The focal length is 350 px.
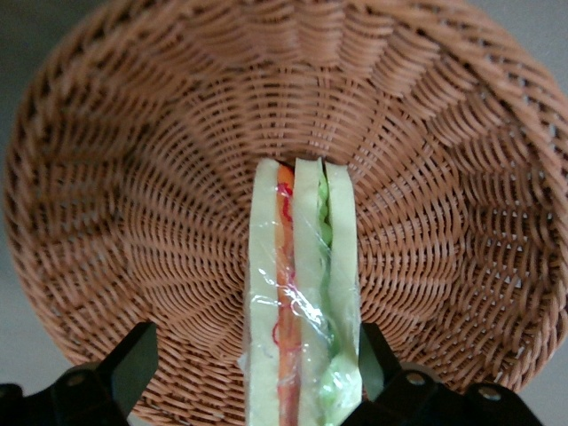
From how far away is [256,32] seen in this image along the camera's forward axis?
14.7 centimetres

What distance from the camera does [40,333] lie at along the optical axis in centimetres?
28.5

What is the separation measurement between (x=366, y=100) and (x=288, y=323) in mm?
115

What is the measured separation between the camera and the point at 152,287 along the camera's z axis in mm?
238

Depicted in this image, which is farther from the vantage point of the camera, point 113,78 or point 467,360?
point 467,360

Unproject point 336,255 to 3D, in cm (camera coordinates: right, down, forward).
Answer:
(2.3, 1.7, 15.6)

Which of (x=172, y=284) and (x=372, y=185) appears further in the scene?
(x=172, y=284)

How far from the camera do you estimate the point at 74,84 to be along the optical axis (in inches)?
5.81

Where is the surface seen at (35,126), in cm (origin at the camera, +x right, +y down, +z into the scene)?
(-11.2, -4.1, 15.3)

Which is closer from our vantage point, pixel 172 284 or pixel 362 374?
pixel 362 374

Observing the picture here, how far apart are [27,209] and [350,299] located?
0.545 feet

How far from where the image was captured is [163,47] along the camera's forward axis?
0.15 metres

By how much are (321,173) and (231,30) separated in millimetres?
74

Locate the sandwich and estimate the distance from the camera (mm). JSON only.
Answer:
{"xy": [302, 293], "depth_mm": 151}

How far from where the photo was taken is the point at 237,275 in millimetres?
224

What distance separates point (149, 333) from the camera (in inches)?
5.58

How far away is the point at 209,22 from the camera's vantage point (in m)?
0.14

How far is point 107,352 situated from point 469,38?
262 millimetres
